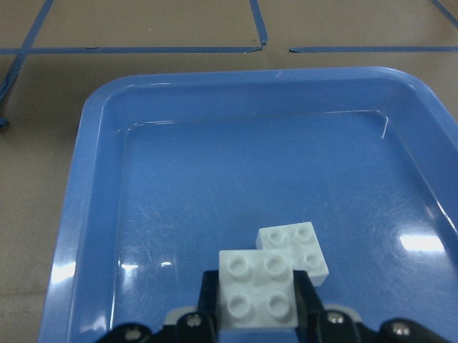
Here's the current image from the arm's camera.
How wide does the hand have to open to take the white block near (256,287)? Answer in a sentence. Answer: That'd be about 30 mm.
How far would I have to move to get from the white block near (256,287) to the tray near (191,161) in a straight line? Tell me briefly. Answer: Around 128 mm.
